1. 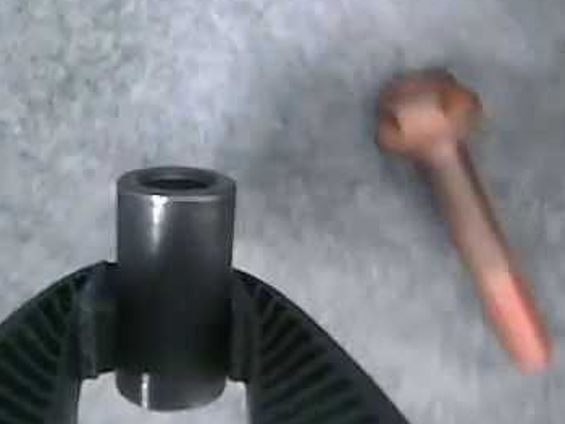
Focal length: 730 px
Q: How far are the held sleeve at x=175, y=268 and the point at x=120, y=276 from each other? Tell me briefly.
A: It comes to 0.4 inches.
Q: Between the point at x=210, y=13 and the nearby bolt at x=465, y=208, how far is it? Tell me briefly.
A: Roughly 2.5 inches in a straight line.
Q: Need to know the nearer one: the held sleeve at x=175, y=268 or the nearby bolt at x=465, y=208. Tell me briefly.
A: The held sleeve is nearer the lens.
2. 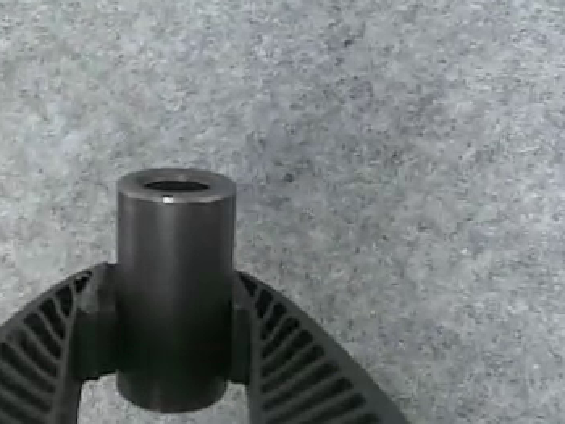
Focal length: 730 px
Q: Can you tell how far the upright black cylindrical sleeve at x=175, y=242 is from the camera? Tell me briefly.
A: 4.7 inches or so.
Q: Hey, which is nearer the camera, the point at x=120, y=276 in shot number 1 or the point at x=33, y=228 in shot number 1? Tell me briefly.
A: The point at x=120, y=276 in shot number 1 sits closer.
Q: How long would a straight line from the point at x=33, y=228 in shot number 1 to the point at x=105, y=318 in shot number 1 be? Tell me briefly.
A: They're about 1.6 inches apart.
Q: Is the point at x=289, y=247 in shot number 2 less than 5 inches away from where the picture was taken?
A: Nope.
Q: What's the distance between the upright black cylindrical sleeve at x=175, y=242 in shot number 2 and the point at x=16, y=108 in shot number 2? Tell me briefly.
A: I'd say 6.8 inches.
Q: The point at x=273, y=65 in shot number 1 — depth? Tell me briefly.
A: It's roughly 5.6 inches from the lens.
